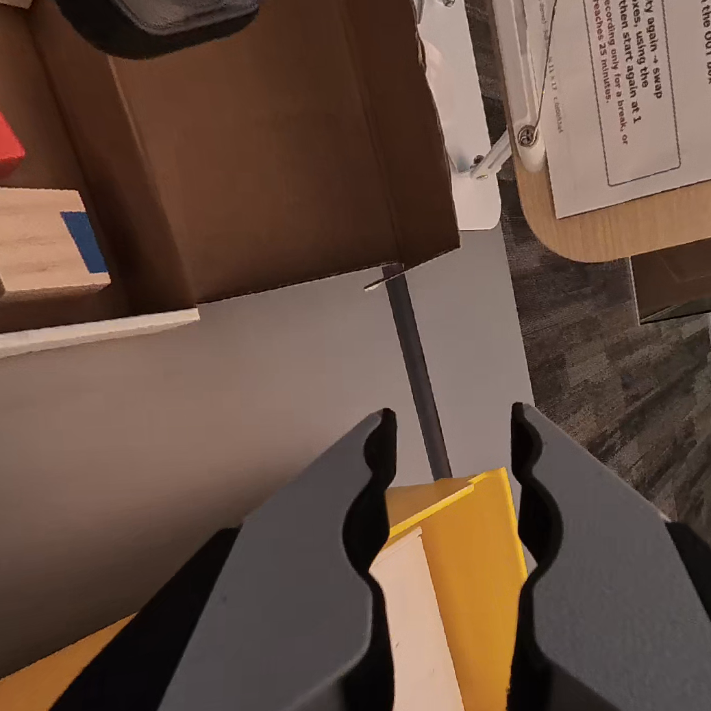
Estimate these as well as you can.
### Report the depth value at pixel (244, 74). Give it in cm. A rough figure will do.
The camera is 29cm from pixel (244, 74).

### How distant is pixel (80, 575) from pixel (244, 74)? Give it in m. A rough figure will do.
They're about 0.24m apart.

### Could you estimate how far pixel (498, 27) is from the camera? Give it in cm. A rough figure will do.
It's 34cm away.

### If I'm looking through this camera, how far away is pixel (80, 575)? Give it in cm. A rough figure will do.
I'd say 28cm.

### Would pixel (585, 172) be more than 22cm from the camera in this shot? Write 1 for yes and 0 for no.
1

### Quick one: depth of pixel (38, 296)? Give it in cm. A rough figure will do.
Estimated at 27cm.

